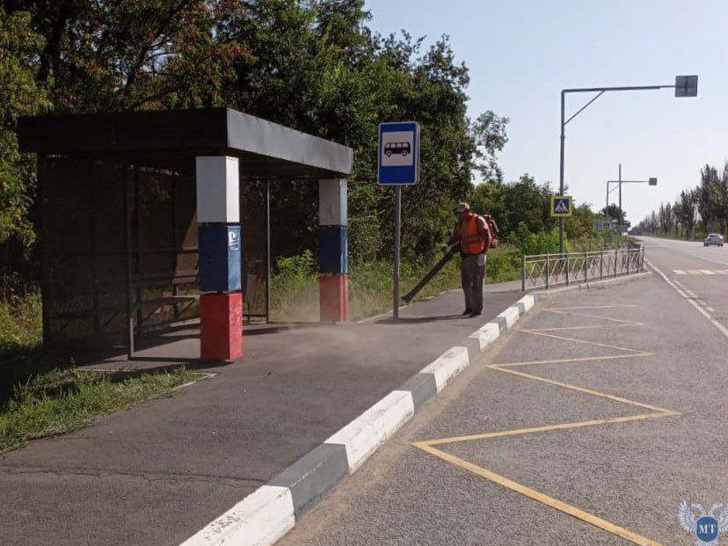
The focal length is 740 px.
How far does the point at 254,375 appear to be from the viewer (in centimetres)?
726

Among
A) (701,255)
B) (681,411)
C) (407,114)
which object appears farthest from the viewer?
(701,255)

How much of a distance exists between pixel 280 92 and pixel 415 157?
5.77m

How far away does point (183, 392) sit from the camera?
651cm

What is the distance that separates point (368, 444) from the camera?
512cm

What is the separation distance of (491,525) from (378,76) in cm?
1785

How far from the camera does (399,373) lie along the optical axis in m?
7.40

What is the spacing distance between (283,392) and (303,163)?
3.70 m

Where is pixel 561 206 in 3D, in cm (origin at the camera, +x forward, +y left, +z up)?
(2255, -602, 204)

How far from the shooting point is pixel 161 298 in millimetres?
9425

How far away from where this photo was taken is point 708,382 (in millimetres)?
7563

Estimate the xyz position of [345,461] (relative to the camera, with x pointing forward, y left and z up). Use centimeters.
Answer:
(466, 11, -119)

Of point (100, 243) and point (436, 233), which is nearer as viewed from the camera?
point (100, 243)

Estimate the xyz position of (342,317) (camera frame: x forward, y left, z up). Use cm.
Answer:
(1158, 34, -70)

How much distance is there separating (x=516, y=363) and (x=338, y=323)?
134 inches

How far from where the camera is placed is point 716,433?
5564mm

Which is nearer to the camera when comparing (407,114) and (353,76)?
(353,76)

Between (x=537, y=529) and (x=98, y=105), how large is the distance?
11.6 m

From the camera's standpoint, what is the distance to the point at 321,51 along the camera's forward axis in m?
17.0

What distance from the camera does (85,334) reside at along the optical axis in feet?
28.9

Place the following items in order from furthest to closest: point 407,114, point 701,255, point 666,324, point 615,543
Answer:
point 701,255
point 407,114
point 666,324
point 615,543

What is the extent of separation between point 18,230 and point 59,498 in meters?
8.21

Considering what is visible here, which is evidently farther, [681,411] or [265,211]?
[265,211]
